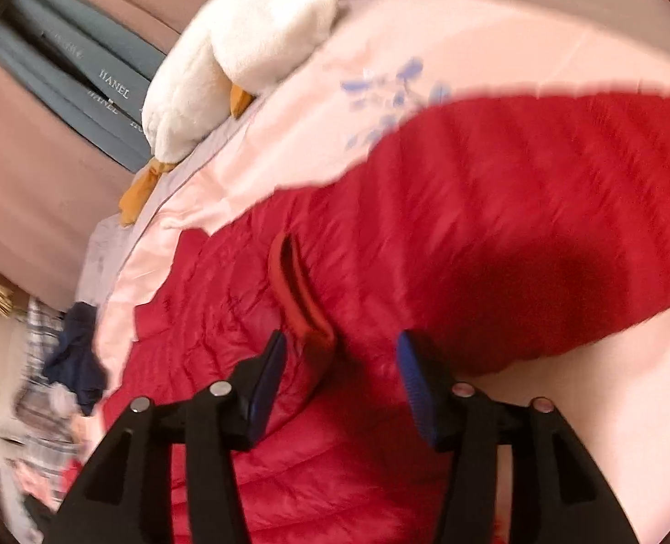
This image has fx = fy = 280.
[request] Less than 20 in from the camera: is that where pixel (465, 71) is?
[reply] yes
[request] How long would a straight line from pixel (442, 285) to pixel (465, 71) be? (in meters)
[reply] 0.254 m
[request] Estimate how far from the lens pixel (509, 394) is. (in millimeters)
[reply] 104 mm
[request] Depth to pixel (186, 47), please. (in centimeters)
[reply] 35.2 cm
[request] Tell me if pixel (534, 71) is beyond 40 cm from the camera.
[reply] no
